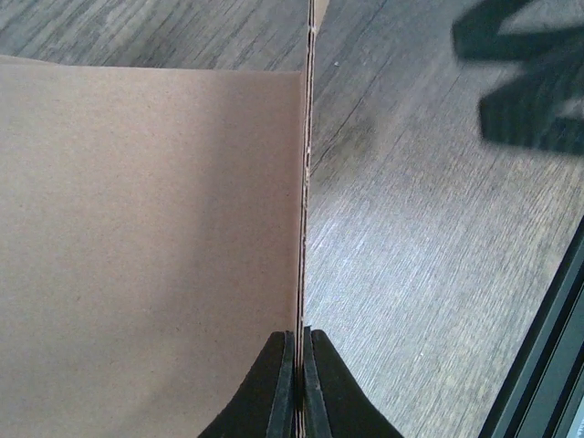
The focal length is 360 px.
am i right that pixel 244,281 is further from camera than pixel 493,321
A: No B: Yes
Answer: A
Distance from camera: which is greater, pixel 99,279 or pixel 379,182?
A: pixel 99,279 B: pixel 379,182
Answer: B
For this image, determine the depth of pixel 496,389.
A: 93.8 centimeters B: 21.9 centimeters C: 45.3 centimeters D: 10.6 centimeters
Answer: B
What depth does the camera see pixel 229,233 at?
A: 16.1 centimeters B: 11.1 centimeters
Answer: A
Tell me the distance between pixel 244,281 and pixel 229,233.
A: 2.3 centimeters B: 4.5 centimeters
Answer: A
